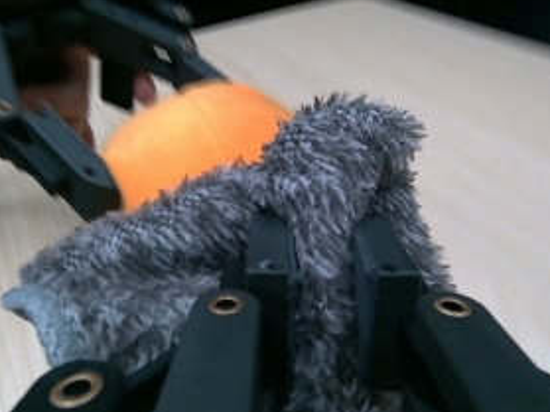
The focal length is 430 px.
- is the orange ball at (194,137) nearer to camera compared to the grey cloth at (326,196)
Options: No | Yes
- No
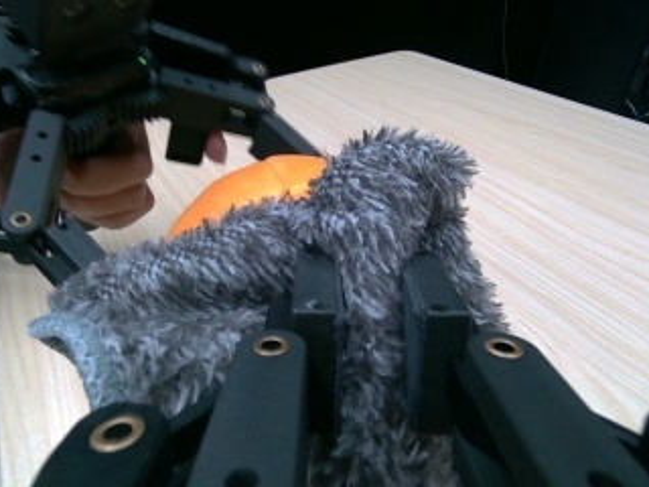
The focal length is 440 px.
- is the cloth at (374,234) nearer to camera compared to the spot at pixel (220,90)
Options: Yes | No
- Yes
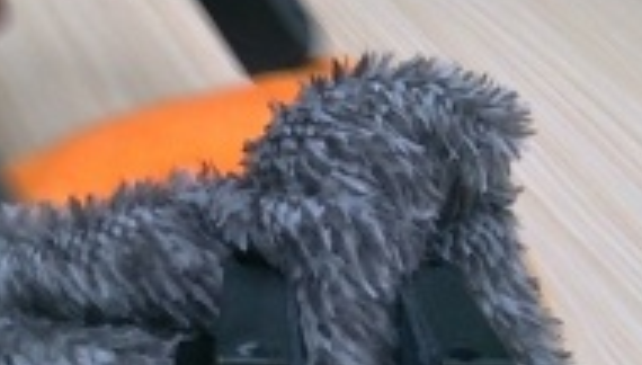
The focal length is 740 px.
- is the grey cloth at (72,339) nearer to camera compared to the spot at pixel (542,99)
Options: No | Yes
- Yes
